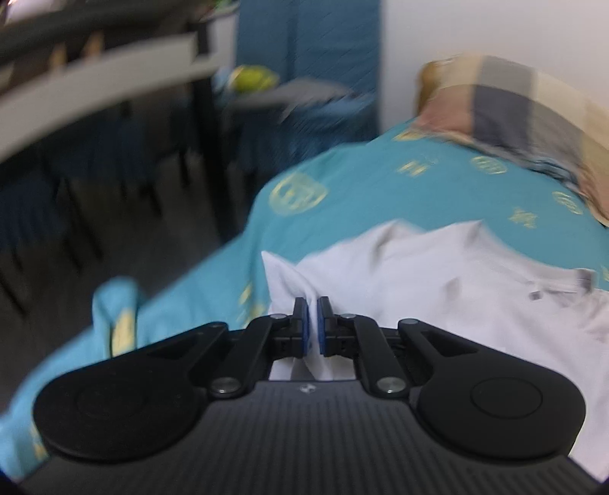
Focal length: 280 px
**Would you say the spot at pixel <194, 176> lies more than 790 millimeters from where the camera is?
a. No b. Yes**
b. Yes

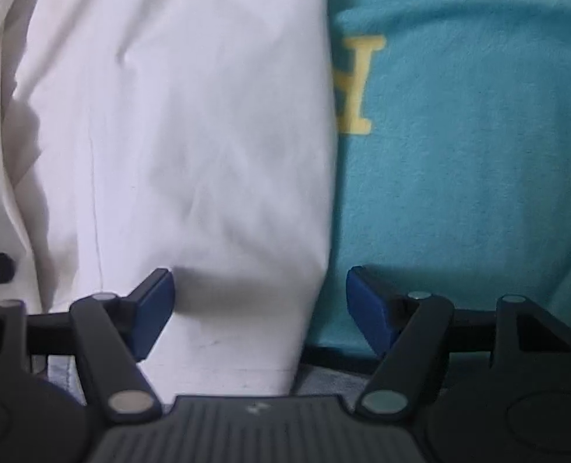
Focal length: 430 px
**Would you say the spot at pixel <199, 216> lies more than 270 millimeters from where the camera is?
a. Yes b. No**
b. No

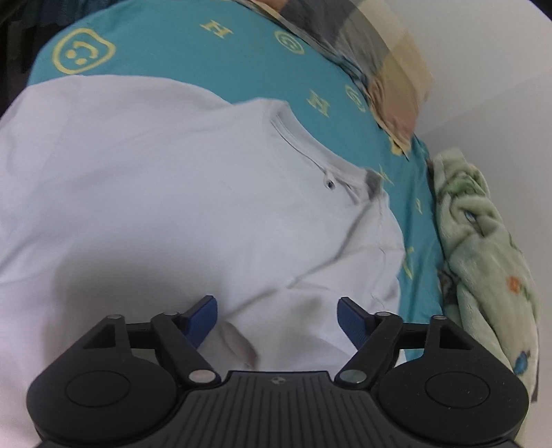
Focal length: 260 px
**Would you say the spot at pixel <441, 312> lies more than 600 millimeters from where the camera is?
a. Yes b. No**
b. No

